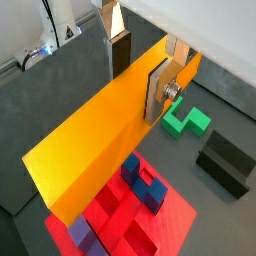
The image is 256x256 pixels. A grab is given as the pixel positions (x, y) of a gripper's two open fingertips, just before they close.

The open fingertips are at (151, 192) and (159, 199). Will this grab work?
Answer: No

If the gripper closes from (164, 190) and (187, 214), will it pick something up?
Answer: No

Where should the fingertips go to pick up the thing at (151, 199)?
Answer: [[145, 185], [165, 208]]

